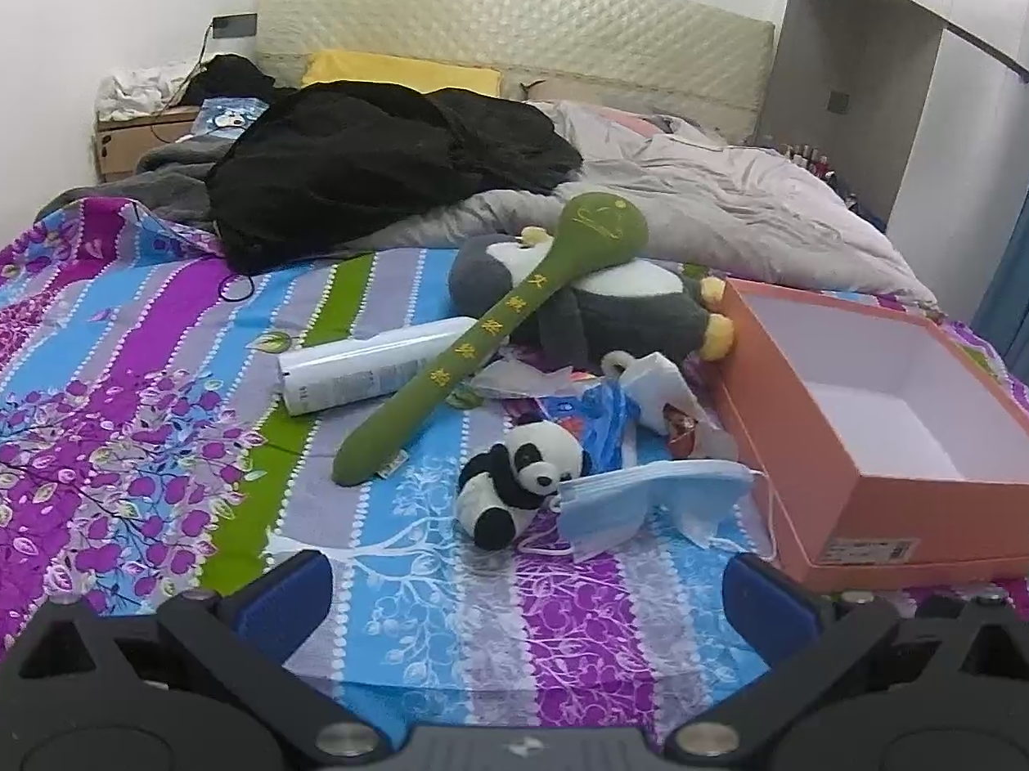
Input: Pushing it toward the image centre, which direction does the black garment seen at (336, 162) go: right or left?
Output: right
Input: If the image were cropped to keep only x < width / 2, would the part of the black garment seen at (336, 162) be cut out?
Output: no
